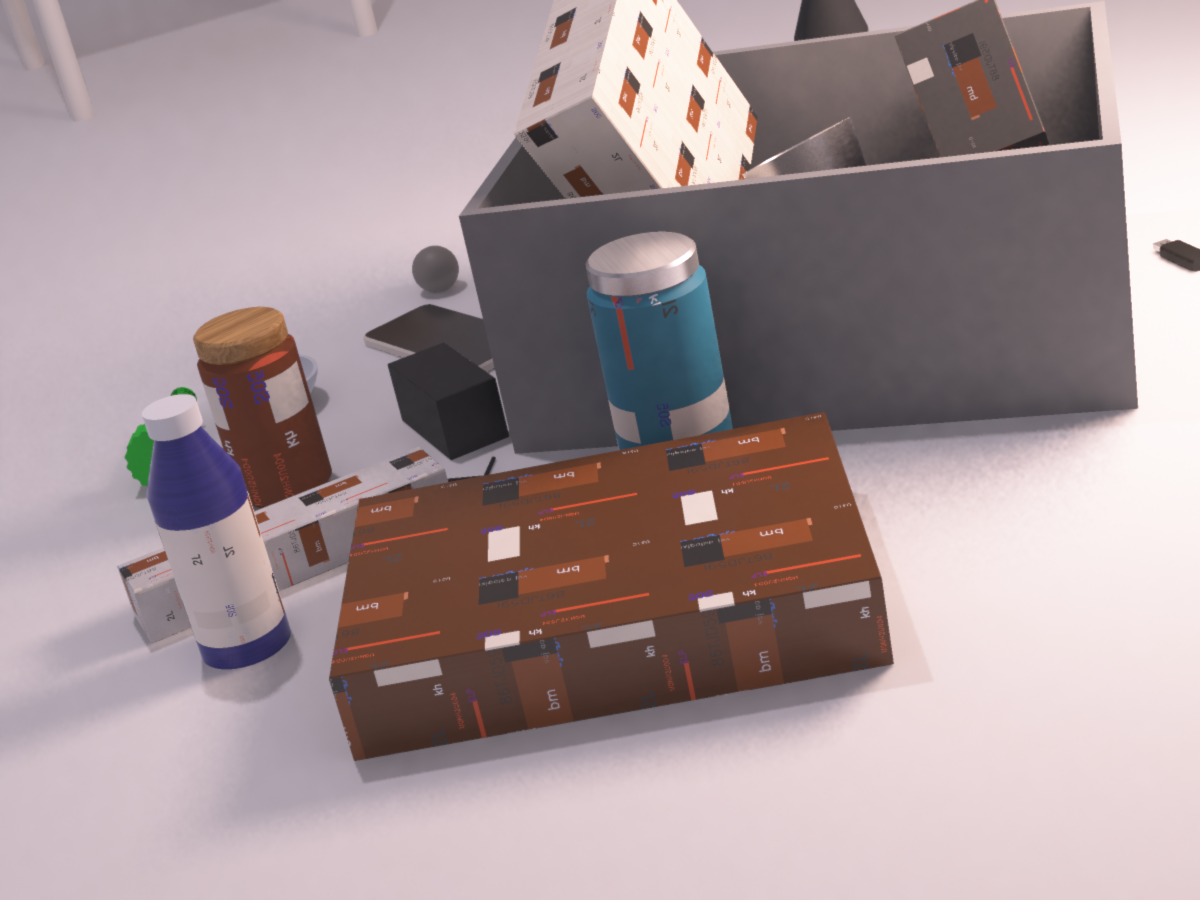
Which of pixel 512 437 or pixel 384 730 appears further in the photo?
pixel 512 437

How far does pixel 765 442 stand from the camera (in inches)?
41.66

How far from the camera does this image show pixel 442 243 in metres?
1.624

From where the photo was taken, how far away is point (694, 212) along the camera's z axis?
1.118m

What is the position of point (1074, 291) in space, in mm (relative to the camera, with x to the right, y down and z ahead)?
(282, -94, 1093)

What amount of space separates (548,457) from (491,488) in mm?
145

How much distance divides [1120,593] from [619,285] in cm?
32.7

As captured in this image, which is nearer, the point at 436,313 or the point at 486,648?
the point at 486,648

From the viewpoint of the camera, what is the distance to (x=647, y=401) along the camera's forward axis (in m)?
1.088

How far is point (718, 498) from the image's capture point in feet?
3.313

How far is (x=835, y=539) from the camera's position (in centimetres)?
94.8

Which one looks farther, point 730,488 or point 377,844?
point 730,488

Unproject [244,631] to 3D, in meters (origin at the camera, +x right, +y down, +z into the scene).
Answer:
(-0.201, 0.103, 1.040)

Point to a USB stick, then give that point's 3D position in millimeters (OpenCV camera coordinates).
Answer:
[1179, 253], at (405, -137, 1286)

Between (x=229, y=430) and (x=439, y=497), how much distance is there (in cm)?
19.3

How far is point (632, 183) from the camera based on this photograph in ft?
3.862

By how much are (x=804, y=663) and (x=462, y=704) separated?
17.4cm

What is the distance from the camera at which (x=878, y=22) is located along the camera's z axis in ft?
6.529
